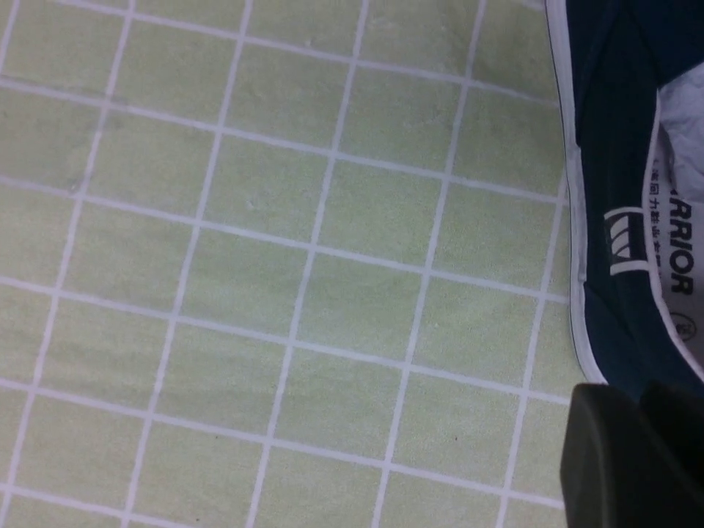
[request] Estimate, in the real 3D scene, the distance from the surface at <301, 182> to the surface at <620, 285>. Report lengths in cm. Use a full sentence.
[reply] Measured point to point, the surface at <301, 182> and the surface at <620, 285> are 13.8 centimeters apart.
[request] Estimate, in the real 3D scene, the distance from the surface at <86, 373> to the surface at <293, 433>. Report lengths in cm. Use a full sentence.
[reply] Measured point to point, the surface at <86, 373> and the surface at <293, 433> are 9.0 centimeters apart.
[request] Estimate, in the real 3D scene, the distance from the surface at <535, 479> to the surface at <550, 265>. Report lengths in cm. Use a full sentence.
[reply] Measured point to point, the surface at <535, 479> and the surface at <550, 265> are 8.8 centimeters apart.
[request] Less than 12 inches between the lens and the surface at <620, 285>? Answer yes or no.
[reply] yes
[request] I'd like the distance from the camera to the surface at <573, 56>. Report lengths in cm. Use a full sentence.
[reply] From where the picture was taken, the surface at <573, 56> is about 25.5 centimeters away.
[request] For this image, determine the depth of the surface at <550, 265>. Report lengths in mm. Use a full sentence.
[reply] The surface at <550, 265> sits 277 millimeters from the camera.
